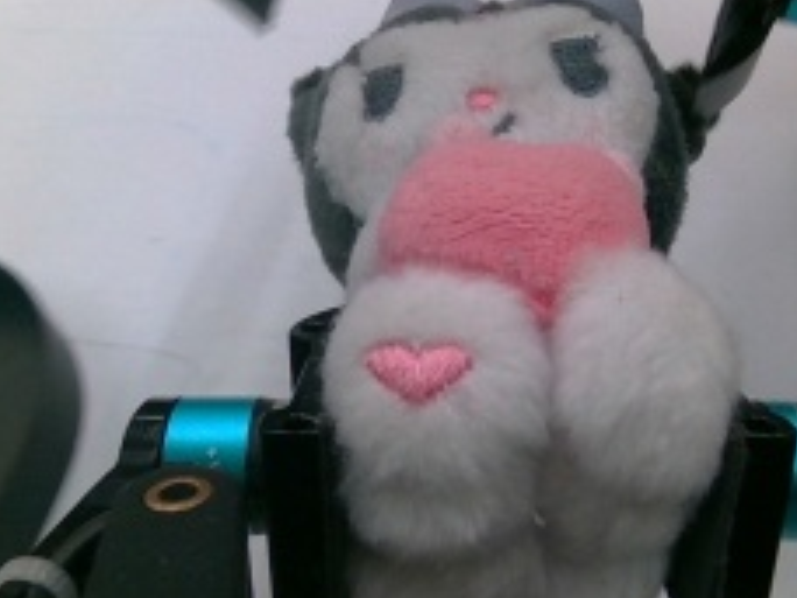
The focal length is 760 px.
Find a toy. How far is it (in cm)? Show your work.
Pixel: (529, 368)
Edge pixels: (335, 336), (692, 289)
Span in the image = sqrt((692 - 335)^2 + (336 - 289)^2) = 360 px
True span ≈ 3.7 cm
Depth = focal length * true span / span in the image = 760 * 3.7 / 360 = 7.8 cm
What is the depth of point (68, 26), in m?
0.43
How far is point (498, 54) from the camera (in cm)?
9.7
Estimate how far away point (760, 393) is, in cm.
27.1
